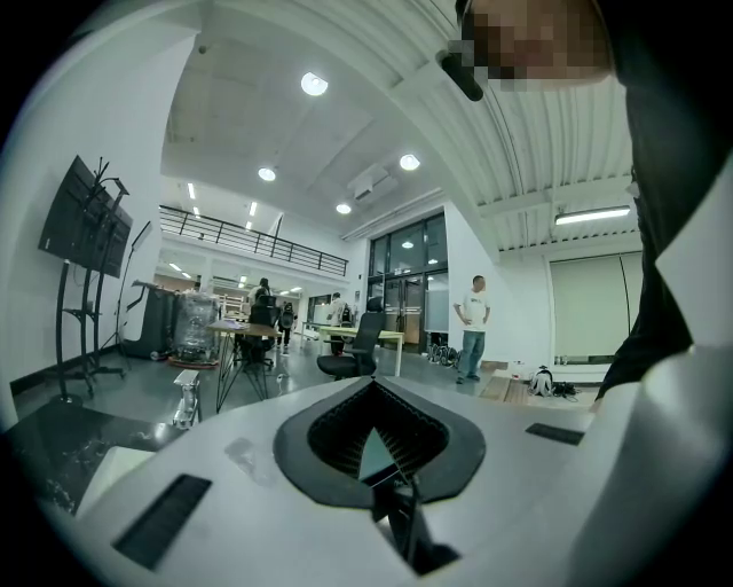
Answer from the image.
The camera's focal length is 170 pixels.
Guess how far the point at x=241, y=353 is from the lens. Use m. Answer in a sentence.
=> The point at x=241, y=353 lies at roughly 2.720 m from the camera.
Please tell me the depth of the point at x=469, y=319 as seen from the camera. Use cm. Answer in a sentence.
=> The estimated depth of the point at x=469, y=319 from the camera is 264.2 cm.
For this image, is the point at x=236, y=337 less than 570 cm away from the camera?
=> yes
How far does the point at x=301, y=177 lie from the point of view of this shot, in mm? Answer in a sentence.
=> From where the picture was taken, the point at x=301, y=177 is about 4923 mm away.
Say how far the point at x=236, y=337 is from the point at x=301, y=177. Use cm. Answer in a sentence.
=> Between the point at x=236, y=337 and the point at x=301, y=177, the distance is 522.0 cm.
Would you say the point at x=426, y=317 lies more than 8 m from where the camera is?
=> no
